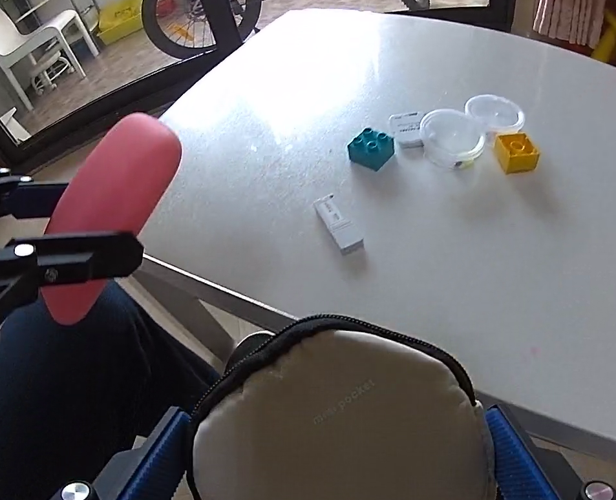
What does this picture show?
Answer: A robot's gripper holds a zipped, cream-coloured pouch near a white table with toy blocks, clear round containers and small white items on it, while another arm holds a pink object at the left.
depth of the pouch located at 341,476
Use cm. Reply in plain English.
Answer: Approximately 9 cm.
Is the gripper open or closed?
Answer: The gripper is partly open, with its blue-padded jaws on either side of a pouch.
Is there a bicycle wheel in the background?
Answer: Yes, there is.
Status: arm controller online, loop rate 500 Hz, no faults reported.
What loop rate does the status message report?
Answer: 500 Hz
